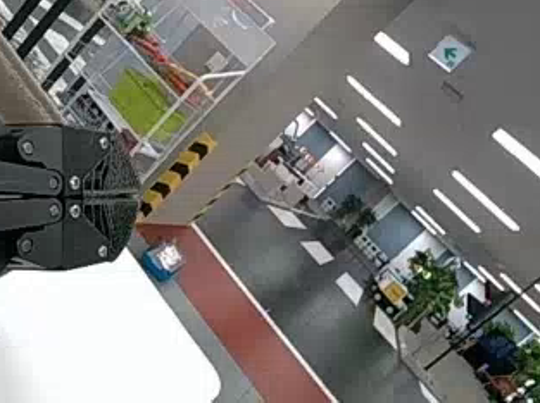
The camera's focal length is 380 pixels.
Input: So how far away from us is the white sign located at (x=452, y=52) in this picture? Answer in feet.
Output: 9.7 ft
Input: Is the width of the white sign located at (x=452, y=52) above 2 ft?
Output: Nope
